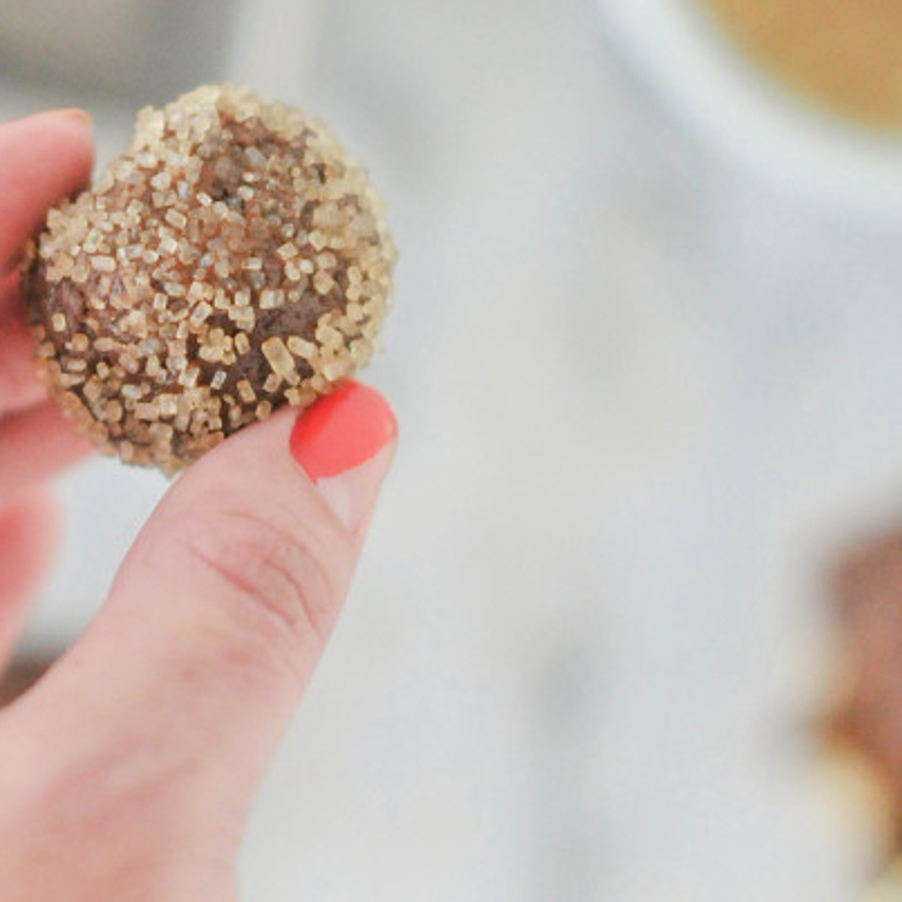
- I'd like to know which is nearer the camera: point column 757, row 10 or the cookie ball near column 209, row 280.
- the cookie ball near column 209, row 280
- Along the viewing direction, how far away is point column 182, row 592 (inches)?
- 7.6 inches
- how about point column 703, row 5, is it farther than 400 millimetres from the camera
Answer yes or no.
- no
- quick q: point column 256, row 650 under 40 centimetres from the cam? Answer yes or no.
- yes
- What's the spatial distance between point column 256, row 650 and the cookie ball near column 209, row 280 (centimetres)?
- 2.9 centimetres
